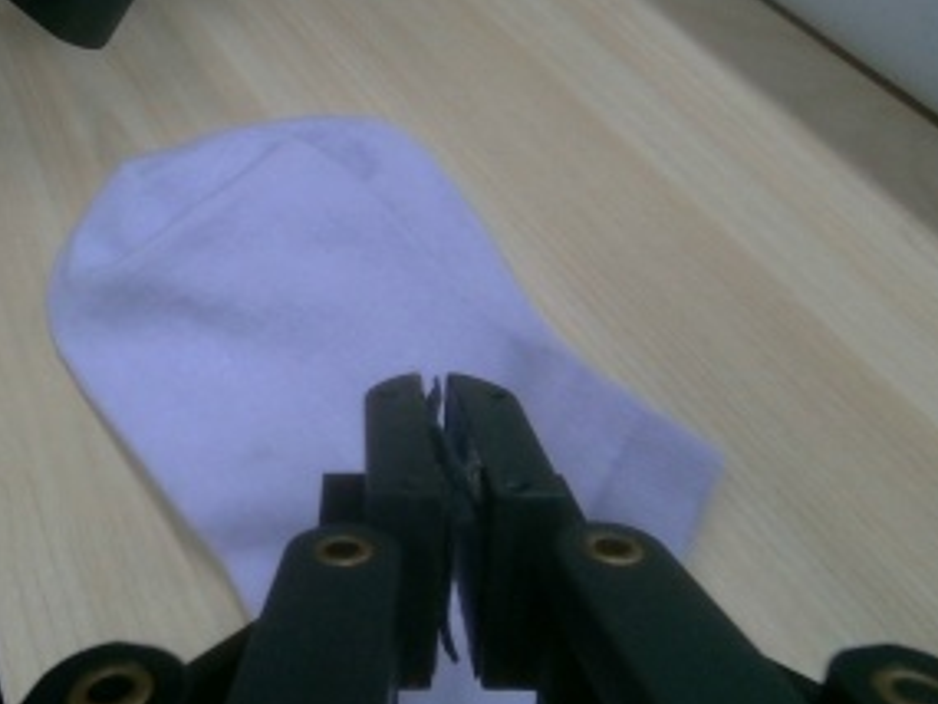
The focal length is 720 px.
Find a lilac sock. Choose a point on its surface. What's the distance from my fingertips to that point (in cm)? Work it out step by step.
Where the fingertips would meet: at (423, 426), depth ≈ 11.2 cm
Lilac sock: at (330, 320), depth ≈ 17.1 cm
Ahead = object depth - fingertip depth = 17.1 - 11.2 = 5.9 cm
Right of the fingertips ≈ -1.8 cm
Down from the fingertips ≈ -2.2 cm
Distance = sqrt(ahead^2 + right^2 + down^2) = sqrt(5.9^2 + (-1.8)^2 + (-2.2)^2) = 6.5 cm
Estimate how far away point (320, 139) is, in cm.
20.2
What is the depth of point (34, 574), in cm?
14.2
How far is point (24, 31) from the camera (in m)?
0.232
